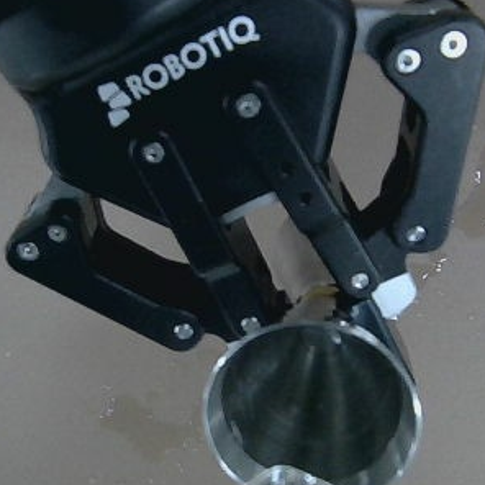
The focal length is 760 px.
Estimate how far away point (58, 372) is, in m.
0.473
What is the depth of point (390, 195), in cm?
20.8
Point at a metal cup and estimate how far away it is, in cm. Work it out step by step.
Pixel: (310, 395)
Endpoints: (204, 390), (421, 418)
Span in the image = √((421 − 204)² + (418 − 390)²) = 219 px
True span ≈ 5.9 cm
Depth = focal length × true span ÷ span in the image = 760 × 5.9 ÷ 219 = 20.5 cm
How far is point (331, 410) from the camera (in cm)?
21.5
